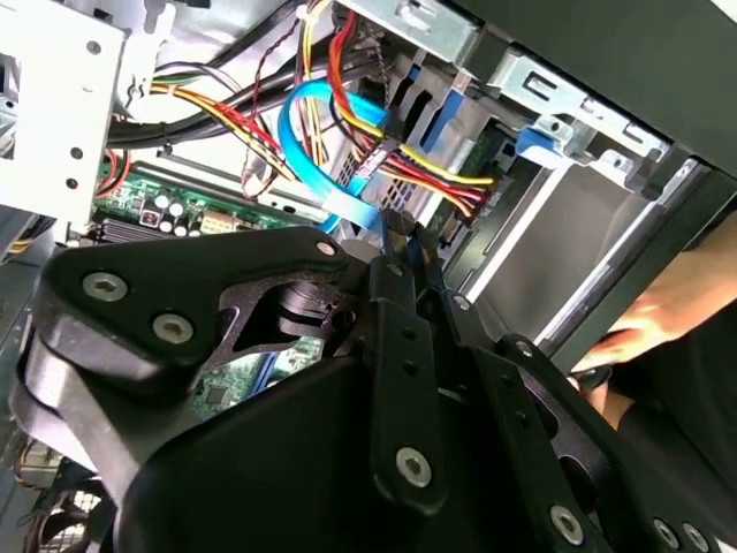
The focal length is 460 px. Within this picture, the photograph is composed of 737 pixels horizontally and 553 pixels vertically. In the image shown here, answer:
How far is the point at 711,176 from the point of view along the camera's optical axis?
6.85 inches

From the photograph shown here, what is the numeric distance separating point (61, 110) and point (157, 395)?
3.82 inches

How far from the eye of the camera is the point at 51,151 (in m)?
0.128

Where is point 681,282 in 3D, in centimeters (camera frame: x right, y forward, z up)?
(30.8, 44.2, -0.8)

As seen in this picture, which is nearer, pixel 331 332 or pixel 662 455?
pixel 331 332

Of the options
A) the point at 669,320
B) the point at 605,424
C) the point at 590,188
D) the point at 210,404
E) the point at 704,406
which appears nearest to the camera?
the point at 605,424

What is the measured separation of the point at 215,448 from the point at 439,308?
0.246 feet

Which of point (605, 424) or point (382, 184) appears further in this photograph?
point (382, 184)

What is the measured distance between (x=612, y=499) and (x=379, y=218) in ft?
0.340

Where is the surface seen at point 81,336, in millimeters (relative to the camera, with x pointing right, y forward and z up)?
(-42, 66, -9)

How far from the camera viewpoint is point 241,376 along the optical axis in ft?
1.305

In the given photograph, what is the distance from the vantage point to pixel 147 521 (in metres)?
0.052

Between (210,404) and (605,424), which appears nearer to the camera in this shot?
(605,424)

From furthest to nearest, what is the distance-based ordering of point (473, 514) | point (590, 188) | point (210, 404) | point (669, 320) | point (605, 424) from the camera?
point (669, 320) → point (210, 404) → point (590, 188) → point (605, 424) → point (473, 514)

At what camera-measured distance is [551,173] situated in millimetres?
182

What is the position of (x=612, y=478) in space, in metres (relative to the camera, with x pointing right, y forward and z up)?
(0.049, 0.091, -0.041)

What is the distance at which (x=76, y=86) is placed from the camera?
0.120 m

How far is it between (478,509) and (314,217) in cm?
27.8

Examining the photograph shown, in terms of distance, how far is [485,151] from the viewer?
17.8 centimetres

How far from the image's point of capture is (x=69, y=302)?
0.216ft

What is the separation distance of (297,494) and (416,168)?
4.93 inches

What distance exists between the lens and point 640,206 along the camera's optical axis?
7.40 inches

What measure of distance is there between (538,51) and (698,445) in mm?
666
